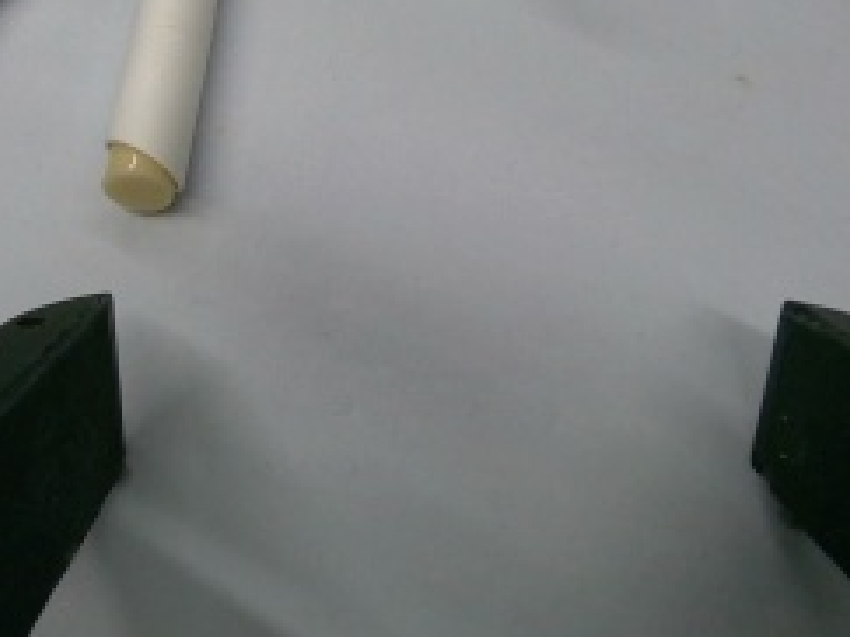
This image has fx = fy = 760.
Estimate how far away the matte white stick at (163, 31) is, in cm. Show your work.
Physical span ≈ 1.1 cm
Opposite edges: (138, 26), (210, 40)
Span in pixels = √((210 - 138)² + (40 - 26)²) = 73 px
Distance from the camera = focal length × physical span / span in pixels = 760 × 1.1 / 73 = 11.5 cm
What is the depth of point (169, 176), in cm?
11.1
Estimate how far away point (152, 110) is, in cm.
11.3
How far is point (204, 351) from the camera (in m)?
0.107
